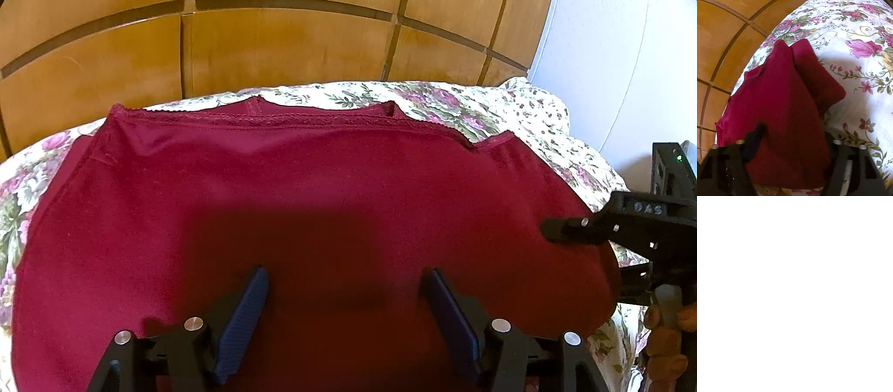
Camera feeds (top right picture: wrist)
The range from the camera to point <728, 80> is 41.1 cm.
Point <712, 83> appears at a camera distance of 36.0 cm.
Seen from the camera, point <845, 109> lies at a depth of 9.1 cm.
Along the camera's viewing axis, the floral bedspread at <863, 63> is 9.3 cm out.
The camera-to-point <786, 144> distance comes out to 8.2 cm.
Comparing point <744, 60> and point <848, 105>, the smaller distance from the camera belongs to point <848, 105>.
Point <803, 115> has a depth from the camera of 9.0 cm.
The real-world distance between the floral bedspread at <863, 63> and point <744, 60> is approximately 49.4 cm.
